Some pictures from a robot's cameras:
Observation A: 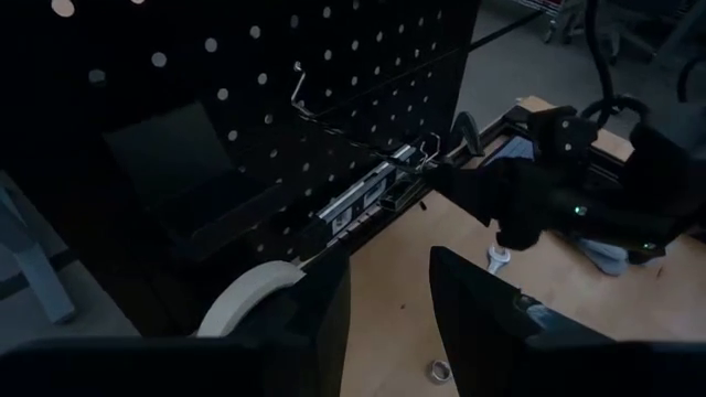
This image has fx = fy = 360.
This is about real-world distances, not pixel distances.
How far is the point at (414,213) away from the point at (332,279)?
0.44 metres
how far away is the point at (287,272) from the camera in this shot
0.26 metres
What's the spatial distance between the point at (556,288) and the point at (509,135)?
0.31 metres
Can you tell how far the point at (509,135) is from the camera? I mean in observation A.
0.65 metres
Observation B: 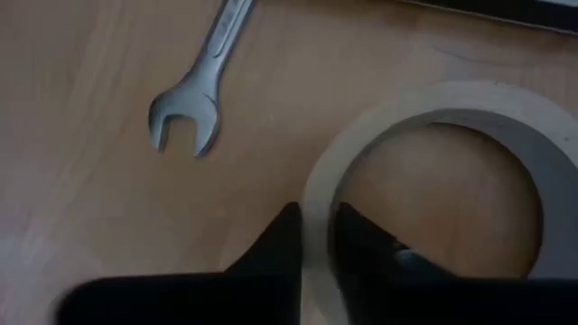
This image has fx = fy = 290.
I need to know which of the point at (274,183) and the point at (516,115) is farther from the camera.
The point at (274,183)
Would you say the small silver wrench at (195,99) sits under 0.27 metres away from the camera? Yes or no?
Yes
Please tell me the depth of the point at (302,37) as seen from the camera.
0.12 metres
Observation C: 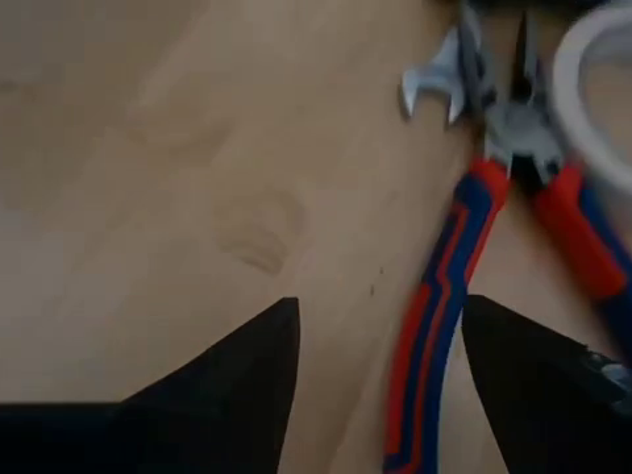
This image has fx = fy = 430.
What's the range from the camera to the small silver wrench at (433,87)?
0.18 metres
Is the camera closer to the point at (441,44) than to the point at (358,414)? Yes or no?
No
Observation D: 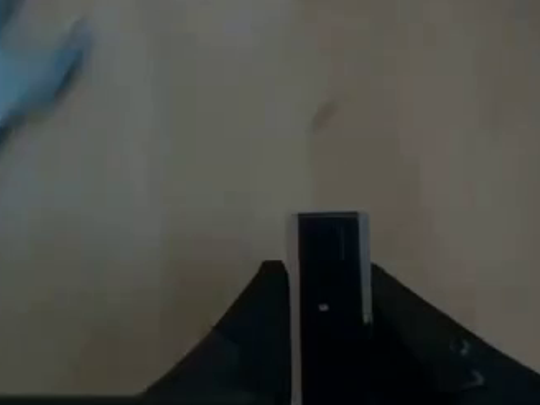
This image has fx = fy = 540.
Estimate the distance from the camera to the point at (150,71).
0.14 metres
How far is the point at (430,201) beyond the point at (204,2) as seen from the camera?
0.03 metres
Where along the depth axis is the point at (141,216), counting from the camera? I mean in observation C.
0.16 metres
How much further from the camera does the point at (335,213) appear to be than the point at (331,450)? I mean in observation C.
0.03 metres
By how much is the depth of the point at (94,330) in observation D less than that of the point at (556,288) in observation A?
0.32 metres
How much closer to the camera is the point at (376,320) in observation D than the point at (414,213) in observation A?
0.43 metres
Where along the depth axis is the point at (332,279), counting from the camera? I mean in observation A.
0.08 metres
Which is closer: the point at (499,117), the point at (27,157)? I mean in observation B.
The point at (499,117)
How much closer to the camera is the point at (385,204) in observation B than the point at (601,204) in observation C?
0.05 metres
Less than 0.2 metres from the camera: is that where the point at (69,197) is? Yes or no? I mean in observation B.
Yes
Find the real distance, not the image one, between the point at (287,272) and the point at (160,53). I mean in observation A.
0.16 metres
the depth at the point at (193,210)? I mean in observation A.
0.19 metres
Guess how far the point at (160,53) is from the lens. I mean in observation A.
0.19 metres
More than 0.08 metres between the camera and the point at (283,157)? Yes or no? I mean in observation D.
Yes
